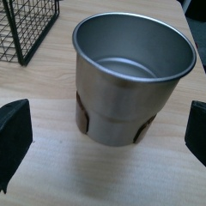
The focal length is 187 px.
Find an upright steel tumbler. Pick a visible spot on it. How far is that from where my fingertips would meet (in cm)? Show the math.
Where the fingertips would meet: at (107, 113), depth ≈ 11.2 cm
Upright steel tumbler: at (131, 77), depth ≈ 9.5 cm
Forward = object depth − fingertip depth = 9.5 − 11.2 = -1.7 cm
Right of the fingertips ≈ 1.1 cm
Down from the fingertips ≈ -1.9 cm
Straight-line distance = √(forward² + right² + down²) = √((-1.7)² + 1.1² + (-1.9)²) = 2.8 cm
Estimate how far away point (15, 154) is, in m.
0.076
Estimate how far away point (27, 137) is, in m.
0.087
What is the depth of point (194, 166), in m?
0.156
